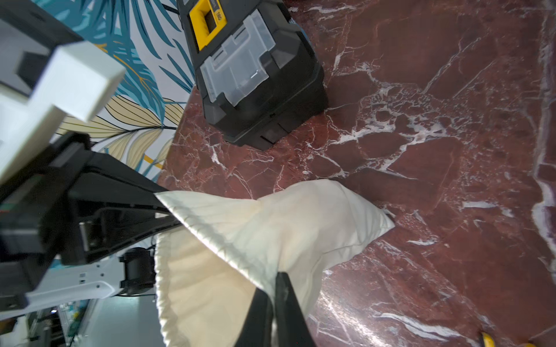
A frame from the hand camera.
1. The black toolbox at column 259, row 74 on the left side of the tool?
yes
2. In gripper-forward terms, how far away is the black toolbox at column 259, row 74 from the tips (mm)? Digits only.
247
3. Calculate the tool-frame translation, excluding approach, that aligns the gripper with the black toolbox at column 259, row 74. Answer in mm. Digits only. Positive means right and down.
[-22, -78]
